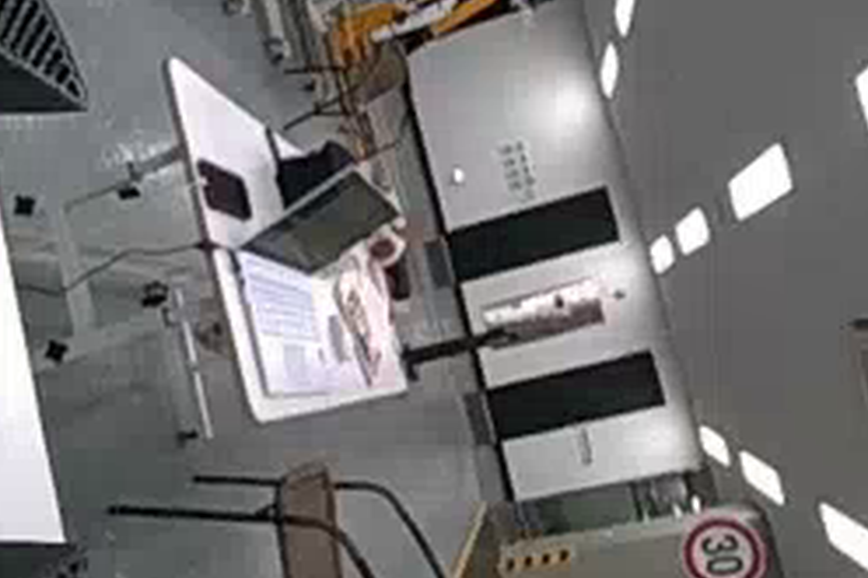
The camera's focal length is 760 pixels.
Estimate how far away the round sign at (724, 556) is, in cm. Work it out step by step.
Actual size ≈ 44.9 cm
Opposite edges: (684, 556), (764, 556)
Apparent size = 764 − 684 = 80 px
Distance from the camera = focal length × actual size / apparent size = 760 × 44.9 / 80 = 426.6 cm
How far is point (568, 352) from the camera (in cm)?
958.1
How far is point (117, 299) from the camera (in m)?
2.186
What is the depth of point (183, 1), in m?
3.320
